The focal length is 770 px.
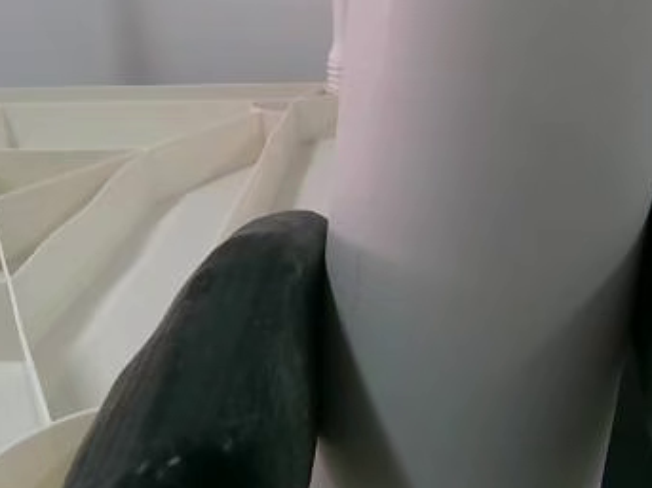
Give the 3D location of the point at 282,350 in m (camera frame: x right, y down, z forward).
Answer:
(-0.004, 0.009, 0.068)

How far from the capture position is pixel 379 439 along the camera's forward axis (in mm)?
81

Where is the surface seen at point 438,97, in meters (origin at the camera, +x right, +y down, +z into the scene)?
(0.010, -0.014, 0.070)

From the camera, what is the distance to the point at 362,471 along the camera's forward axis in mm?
84

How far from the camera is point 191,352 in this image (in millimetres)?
66

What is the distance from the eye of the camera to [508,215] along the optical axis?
0.230ft

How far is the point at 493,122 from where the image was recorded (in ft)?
0.225

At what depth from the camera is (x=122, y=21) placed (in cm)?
74.9

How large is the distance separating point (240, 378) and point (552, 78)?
1.47 inches

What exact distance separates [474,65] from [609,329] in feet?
0.101

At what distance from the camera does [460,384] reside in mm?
76

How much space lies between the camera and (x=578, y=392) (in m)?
0.078

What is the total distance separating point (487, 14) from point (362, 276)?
2.9cm

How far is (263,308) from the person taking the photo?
70 millimetres

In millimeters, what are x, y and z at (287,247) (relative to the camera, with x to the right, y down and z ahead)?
(-4, 0, 79)

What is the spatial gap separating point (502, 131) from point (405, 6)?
0.050 feet
